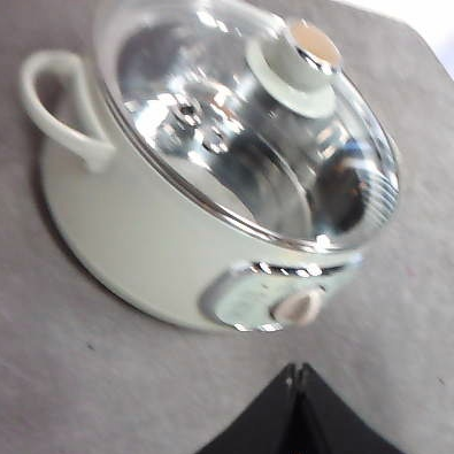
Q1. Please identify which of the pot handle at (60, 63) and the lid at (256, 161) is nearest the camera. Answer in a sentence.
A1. The closer one is the pot handle.

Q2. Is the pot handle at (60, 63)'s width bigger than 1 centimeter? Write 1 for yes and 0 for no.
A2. 1

